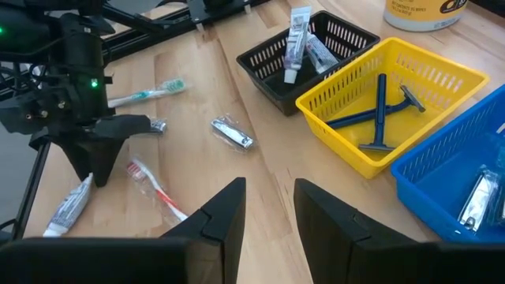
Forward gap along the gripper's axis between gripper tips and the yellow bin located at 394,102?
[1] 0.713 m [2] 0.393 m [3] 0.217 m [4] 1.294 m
3
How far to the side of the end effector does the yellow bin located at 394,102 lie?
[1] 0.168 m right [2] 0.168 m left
1
